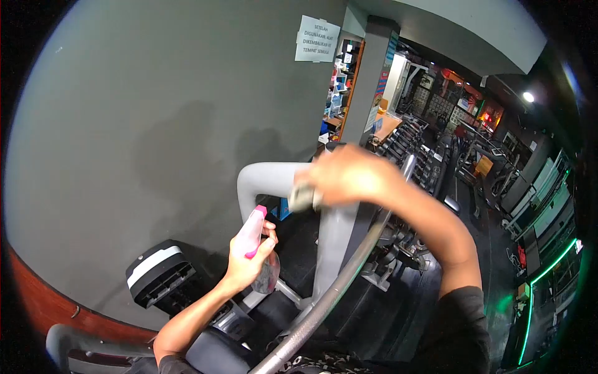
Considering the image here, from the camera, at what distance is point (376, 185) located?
0.201 metres

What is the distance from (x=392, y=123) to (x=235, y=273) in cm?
235.7

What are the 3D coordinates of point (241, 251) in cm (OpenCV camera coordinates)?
(-8.4, 8.3, 27.3)

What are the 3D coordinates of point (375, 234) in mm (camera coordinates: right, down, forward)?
(175, 85, 399)

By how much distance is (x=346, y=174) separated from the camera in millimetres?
216

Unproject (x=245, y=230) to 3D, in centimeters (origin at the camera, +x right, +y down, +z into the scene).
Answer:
(-7.3, 4.8, 26.5)

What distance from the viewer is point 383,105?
6.893ft

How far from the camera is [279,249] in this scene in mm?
1648

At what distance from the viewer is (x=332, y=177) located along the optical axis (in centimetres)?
22.8

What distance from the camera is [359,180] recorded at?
209mm

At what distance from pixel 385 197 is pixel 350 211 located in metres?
0.204

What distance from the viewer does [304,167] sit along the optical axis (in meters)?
0.273

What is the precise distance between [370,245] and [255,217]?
248 mm

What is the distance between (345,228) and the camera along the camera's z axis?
0.448 metres

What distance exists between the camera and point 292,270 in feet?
5.057
